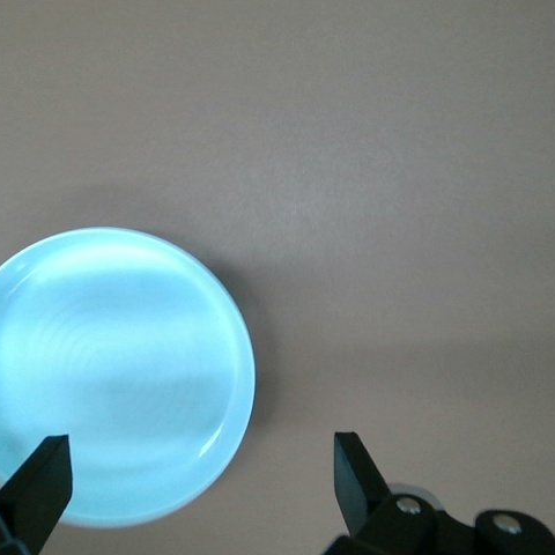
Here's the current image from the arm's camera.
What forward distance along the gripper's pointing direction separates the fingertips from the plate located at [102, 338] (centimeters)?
12.1 centimeters

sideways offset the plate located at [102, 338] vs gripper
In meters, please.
Left 0.070 meters

